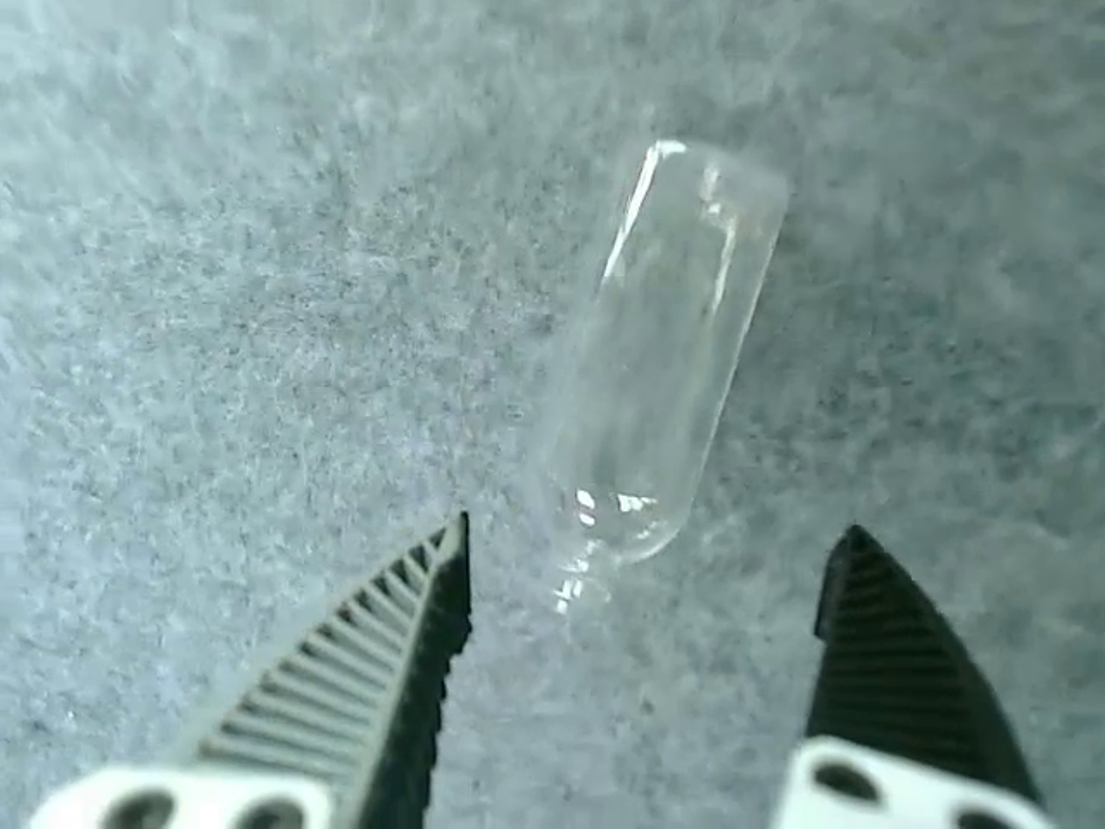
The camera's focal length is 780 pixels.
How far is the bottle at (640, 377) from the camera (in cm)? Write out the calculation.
True size ~ 13.6 cm
Edges: (567, 608), (714, 149)
Size in pixels = sqrt((714 - 567)**2 + (608 - 149)**2) = 482 px
Depth = focal length * true size / size in pixels = 780 * 13.6 / 482 = 22.0 cm
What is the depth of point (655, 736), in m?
0.220
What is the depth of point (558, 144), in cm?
22.7
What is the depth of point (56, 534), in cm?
26.3
